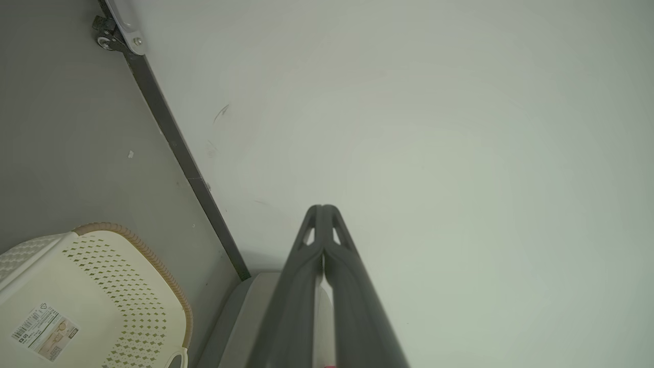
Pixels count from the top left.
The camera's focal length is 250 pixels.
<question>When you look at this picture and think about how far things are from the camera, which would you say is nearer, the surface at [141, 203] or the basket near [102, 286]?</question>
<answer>The basket near [102, 286]</answer>
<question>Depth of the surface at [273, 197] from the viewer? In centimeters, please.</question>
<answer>68.9 cm</answer>
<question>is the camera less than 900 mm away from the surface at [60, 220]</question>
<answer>Yes</answer>
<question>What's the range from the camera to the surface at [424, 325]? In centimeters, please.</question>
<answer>92.0 cm</answer>
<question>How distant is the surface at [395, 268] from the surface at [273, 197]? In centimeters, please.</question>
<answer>43.4 cm</answer>
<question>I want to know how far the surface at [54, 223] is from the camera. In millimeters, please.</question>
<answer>375 mm</answer>
